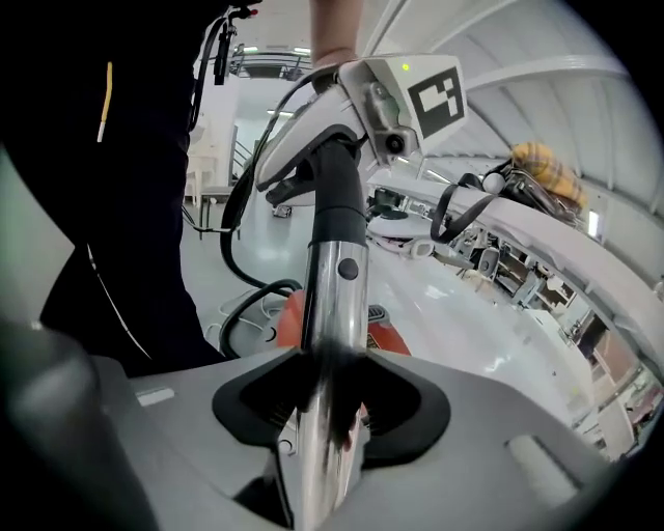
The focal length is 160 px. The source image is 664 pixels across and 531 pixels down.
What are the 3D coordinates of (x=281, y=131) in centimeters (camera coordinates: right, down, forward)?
(-3.7, -10.1, 8.9)

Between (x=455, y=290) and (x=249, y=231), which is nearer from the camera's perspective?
(x=455, y=290)

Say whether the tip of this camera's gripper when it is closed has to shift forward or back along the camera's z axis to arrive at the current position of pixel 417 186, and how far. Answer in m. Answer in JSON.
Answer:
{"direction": "forward", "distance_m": 0.421}

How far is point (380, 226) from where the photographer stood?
0.901 metres

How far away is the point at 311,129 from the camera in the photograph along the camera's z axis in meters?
0.092

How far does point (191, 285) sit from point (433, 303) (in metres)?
1.249

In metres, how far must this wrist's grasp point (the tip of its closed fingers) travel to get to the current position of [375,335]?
0.175

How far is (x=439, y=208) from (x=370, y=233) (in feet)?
1.888

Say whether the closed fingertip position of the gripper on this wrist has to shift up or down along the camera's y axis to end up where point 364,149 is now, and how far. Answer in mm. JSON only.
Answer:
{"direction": "up", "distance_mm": 166}

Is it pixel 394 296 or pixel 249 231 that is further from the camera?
pixel 249 231

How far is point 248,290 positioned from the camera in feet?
2.744

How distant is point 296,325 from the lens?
261 millimetres

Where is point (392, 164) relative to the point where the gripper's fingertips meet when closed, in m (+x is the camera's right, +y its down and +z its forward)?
(0.068, -0.159, 0.029)

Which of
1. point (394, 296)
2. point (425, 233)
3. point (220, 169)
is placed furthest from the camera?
point (220, 169)

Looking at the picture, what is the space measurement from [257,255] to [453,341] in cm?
132.2

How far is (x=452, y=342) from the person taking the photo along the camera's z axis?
0.368 metres

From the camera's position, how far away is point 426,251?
884mm

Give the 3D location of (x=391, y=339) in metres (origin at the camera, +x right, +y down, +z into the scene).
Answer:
(0.102, 0.122, 0.247)

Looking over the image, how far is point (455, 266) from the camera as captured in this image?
1.231 m

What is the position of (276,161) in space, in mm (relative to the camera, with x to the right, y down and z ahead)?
(-41, -79, 98)

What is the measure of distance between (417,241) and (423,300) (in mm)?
429

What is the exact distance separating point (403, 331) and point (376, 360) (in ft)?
1.431

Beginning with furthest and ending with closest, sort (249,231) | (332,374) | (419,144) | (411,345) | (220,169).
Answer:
(220,169)
(249,231)
(411,345)
(419,144)
(332,374)

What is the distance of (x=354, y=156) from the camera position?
0.412 feet

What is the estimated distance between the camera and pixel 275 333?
302 mm

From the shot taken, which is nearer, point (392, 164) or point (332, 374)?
point (332, 374)

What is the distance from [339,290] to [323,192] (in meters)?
0.061
